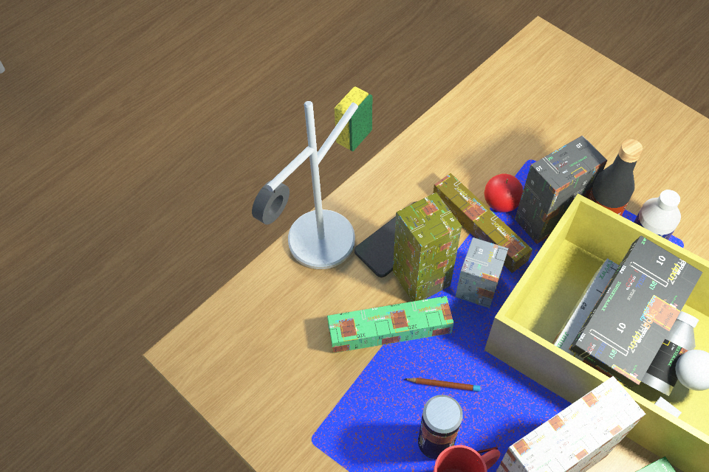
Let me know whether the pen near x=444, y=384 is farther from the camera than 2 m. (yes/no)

No

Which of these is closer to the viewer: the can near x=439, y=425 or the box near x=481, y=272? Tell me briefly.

It looks like the can is nearer.

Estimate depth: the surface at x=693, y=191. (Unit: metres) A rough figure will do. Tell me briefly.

Somewhere near 1.4 m.

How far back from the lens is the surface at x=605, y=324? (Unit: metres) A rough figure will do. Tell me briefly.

Roughly 1.1 m.

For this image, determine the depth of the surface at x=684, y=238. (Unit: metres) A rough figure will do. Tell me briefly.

Its depth is about 1.3 m.

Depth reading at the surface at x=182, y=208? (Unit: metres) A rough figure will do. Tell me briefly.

Its depth is about 2.2 m.

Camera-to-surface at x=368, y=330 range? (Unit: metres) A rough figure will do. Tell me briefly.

It's about 1.2 m away.

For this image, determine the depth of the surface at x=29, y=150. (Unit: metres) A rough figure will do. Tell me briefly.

Maybe 2.3 m.

